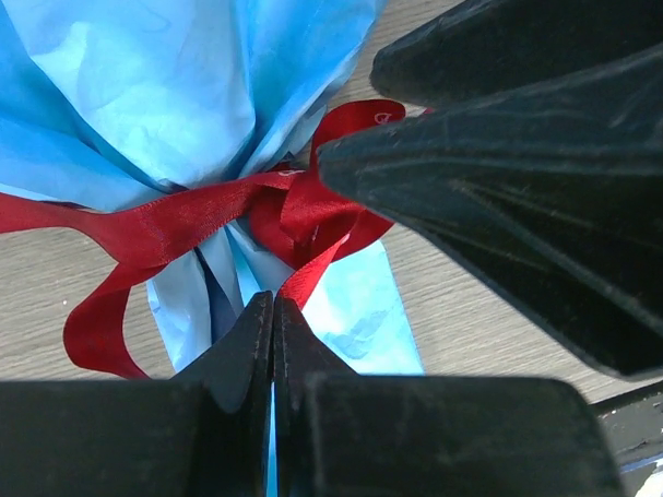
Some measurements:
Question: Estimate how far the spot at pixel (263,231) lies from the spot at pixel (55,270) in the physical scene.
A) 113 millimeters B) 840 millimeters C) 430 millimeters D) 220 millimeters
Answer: A) 113 millimeters

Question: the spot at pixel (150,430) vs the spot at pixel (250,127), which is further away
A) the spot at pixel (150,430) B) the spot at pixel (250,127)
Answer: B) the spot at pixel (250,127)

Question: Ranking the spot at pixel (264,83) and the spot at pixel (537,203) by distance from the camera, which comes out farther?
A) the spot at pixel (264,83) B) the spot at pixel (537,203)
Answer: A) the spot at pixel (264,83)

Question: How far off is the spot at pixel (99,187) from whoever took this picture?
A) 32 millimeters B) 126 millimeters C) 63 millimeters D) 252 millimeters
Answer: B) 126 millimeters

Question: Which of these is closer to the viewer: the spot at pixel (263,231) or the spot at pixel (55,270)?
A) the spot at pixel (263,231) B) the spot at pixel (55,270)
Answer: A) the spot at pixel (263,231)

